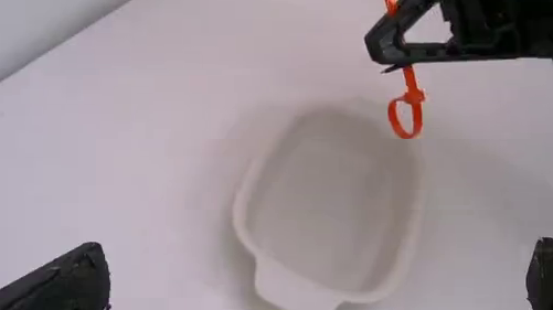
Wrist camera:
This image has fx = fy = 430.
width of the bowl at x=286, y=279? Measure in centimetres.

14.9 cm

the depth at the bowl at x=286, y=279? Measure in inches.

11.7 in

